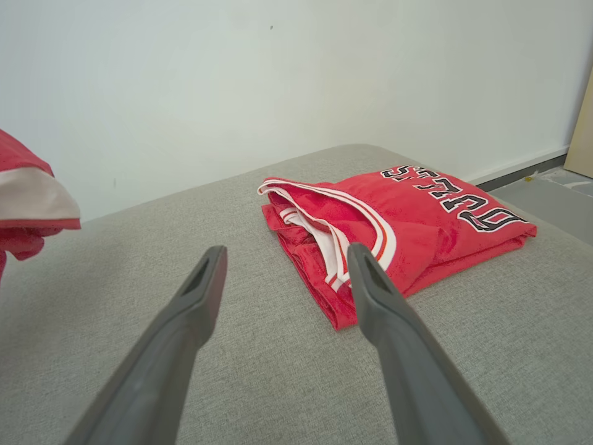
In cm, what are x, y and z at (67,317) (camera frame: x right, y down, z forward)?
(-20.0, 8.3, 25.4)

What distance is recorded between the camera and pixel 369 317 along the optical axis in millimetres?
84

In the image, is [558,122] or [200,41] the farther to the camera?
[558,122]

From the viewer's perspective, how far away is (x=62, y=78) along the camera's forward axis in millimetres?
515

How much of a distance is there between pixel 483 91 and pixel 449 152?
15.6cm

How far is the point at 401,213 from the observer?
0.866 feet

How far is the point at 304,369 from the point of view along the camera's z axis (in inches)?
7.57

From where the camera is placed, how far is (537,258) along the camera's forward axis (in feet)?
0.791

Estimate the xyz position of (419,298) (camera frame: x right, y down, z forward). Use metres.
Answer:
(0.093, 0.057, 0.224)

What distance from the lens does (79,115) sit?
543 mm

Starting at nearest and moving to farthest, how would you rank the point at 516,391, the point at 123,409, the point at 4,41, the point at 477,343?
the point at 123,409 < the point at 516,391 < the point at 477,343 < the point at 4,41

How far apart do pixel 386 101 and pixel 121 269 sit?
0.627m

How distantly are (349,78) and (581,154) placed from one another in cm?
75.1

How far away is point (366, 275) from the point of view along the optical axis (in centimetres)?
9.1

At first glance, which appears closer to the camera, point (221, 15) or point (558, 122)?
point (221, 15)

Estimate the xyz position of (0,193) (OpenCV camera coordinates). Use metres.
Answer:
(-0.179, -0.018, 0.179)

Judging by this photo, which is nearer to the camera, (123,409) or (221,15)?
(123,409)

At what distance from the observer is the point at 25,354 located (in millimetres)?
226

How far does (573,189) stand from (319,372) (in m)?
0.992

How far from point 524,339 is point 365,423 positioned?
4.73 inches

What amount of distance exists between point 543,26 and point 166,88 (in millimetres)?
860

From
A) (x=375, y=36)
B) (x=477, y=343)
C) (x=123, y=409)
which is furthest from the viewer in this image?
(x=375, y=36)

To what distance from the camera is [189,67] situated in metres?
0.564
